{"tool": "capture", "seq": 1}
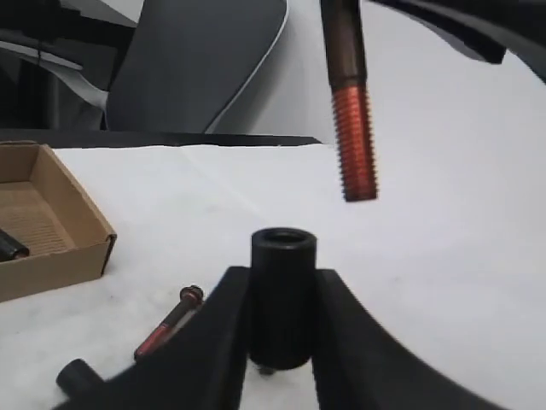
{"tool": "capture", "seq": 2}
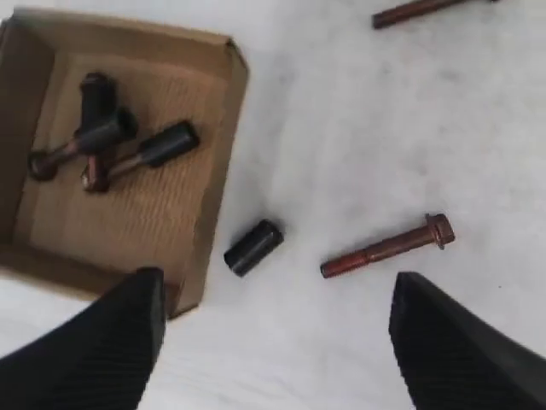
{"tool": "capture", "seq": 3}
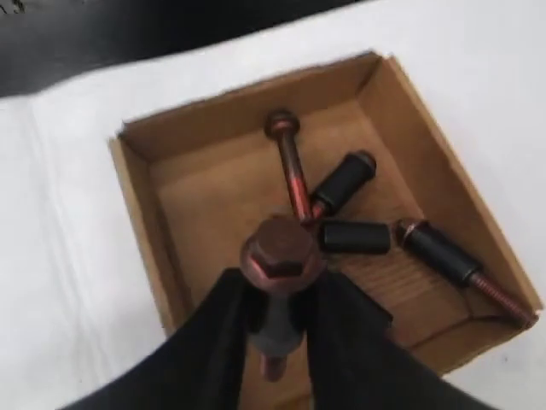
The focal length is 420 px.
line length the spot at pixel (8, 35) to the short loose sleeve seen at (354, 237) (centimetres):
25.0
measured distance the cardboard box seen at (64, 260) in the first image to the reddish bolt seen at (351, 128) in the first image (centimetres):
26.1
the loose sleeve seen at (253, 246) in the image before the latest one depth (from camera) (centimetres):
24.5
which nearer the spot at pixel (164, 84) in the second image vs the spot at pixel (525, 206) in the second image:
spot at pixel (525, 206) in the second image
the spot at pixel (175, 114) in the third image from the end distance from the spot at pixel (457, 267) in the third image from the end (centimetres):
69.3
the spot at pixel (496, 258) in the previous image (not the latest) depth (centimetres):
23.0
